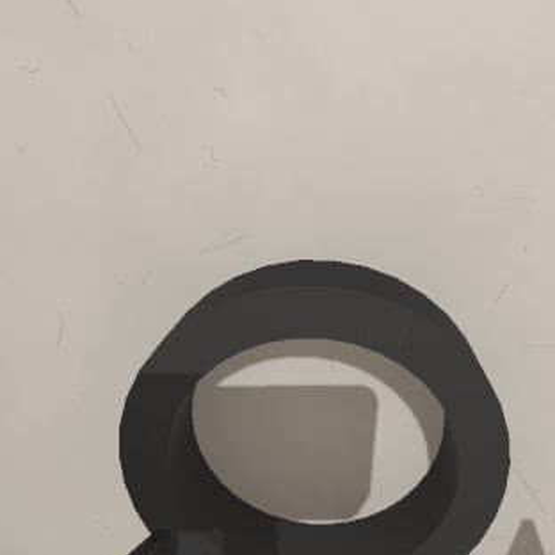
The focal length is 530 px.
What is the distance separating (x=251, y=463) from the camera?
0.162m

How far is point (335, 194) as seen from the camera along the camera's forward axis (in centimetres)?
13.7

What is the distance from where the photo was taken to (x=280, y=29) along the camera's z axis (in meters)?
0.129

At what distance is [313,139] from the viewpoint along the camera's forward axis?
13.4cm

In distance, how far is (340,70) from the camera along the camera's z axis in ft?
0.425

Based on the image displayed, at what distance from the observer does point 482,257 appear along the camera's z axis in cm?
13.6

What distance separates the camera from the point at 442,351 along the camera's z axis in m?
0.119

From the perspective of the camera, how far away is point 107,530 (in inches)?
6.93

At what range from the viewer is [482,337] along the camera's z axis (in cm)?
14.1
